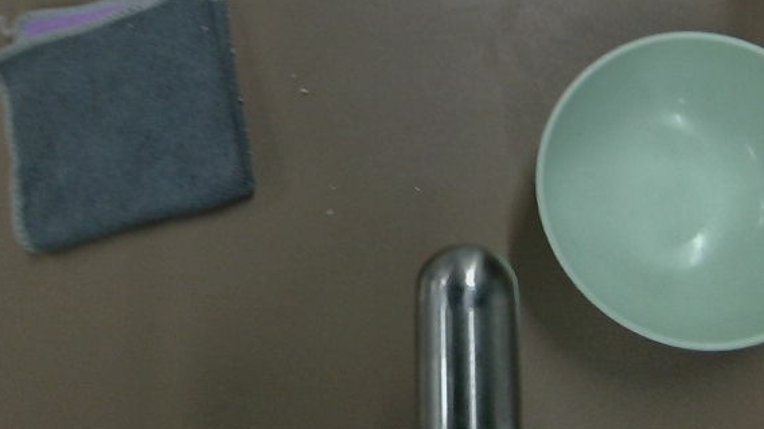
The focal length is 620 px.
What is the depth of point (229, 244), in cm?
32.1
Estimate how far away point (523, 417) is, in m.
0.297
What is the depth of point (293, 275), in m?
0.316
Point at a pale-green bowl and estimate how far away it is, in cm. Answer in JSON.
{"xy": [689, 170], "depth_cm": 30.9}
